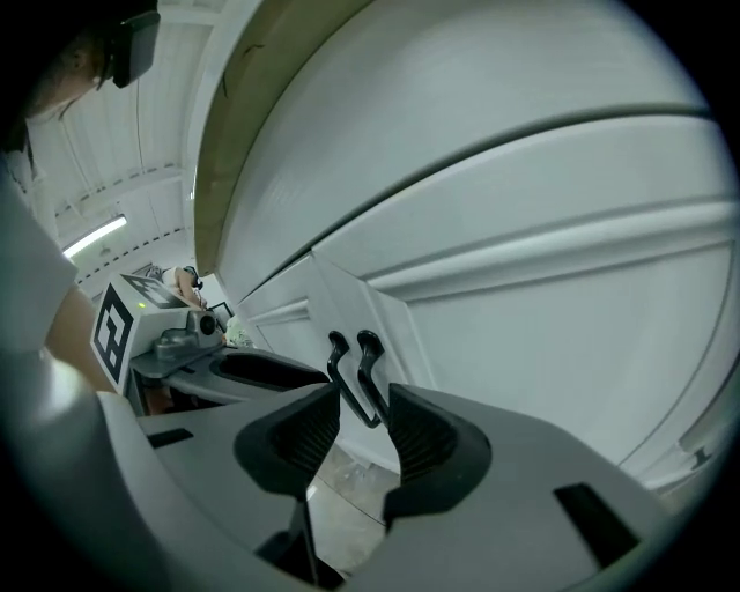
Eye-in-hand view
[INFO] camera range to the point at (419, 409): 7.4 cm
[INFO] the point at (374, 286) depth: 9.0 cm
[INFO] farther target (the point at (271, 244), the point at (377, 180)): The point at (271, 244)
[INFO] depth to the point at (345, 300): 10.8 cm
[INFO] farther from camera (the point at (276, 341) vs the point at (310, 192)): The point at (276, 341)
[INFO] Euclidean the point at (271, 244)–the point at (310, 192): 6.5 cm
